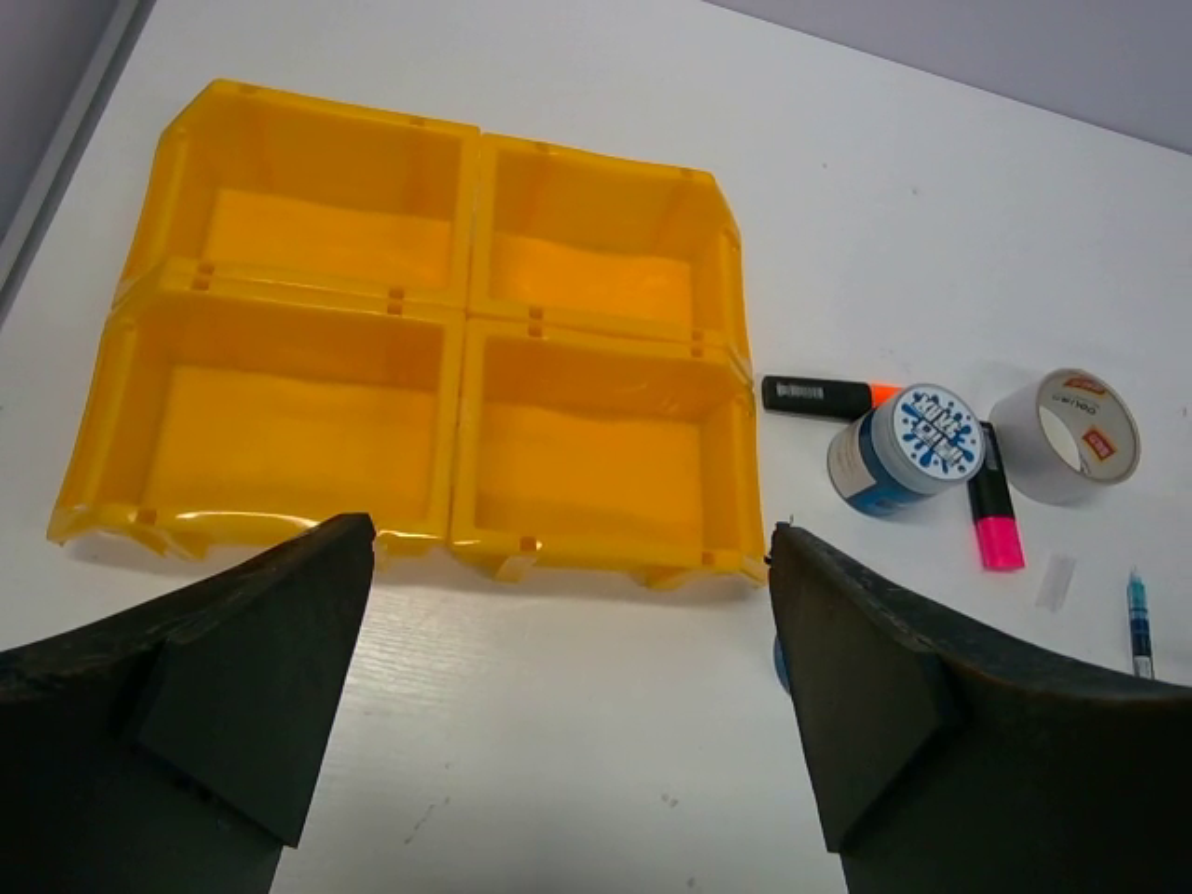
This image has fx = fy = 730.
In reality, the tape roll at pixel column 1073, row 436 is 9.6 cm wide.
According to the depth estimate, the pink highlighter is 47.8 cm from the camera.
